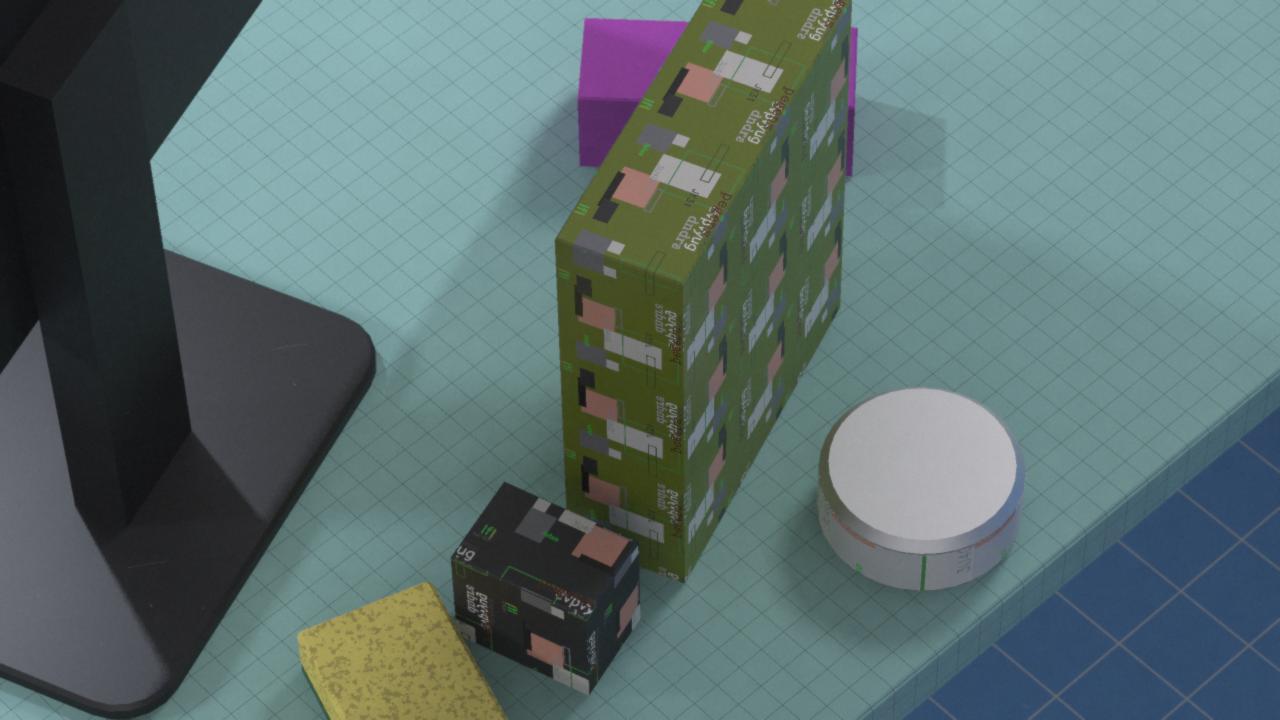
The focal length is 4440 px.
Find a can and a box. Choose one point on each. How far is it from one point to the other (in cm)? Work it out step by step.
Can: at (920, 488), depth ≈ 181.5 cm
Box: at (703, 271), depth ≈ 169.2 cm
Gap in the image plane ≈ 12.5 cm
Depth gap = 181.5 − 169.2 = 12.3 cm
Total distance = √(gap in the image plane² + depth gap²) = √(12.5² + 12.3²) = 17.5 cm
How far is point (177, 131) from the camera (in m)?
1.982
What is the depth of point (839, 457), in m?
1.825
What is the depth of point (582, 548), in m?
1.772
